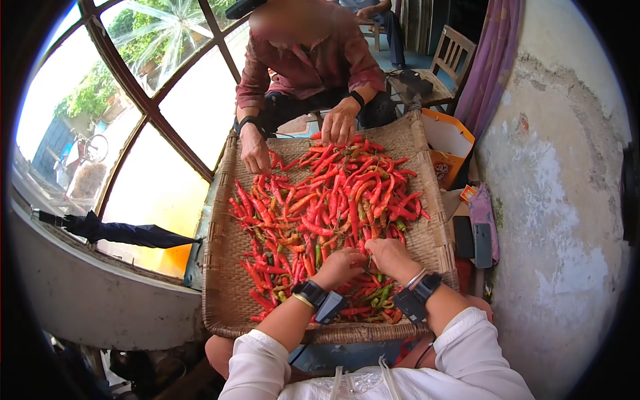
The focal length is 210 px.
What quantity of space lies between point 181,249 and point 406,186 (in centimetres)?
104.1

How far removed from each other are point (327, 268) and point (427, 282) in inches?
8.12

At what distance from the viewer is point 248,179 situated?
0.62 m

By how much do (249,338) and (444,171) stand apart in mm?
818

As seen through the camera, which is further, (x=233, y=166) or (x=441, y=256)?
(x=233, y=166)

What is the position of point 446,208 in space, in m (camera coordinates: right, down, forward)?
(0.451, 0.052, 0.663)

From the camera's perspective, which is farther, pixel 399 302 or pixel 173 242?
pixel 173 242

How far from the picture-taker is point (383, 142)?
61.0cm

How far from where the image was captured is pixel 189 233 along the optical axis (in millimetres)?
909

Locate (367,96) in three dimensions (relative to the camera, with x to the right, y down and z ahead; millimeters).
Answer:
(125, -288, 543)

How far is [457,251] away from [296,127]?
1.07 m

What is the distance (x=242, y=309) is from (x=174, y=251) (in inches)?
25.35

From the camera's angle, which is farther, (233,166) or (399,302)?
(233,166)

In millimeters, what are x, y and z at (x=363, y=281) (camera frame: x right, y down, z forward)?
(95, 215, 470)

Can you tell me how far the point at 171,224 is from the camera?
0.80 meters

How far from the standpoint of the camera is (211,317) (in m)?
0.35

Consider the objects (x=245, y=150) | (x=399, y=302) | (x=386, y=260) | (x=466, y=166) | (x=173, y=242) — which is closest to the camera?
(x=399, y=302)

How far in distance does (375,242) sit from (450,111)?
2.686 feet

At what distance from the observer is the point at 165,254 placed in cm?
73.5

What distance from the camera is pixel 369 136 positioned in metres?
0.62

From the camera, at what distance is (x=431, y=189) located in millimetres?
461

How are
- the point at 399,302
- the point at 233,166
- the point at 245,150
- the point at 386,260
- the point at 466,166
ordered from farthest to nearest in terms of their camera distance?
1. the point at 466,166
2. the point at 233,166
3. the point at 245,150
4. the point at 386,260
5. the point at 399,302

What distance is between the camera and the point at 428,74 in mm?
837
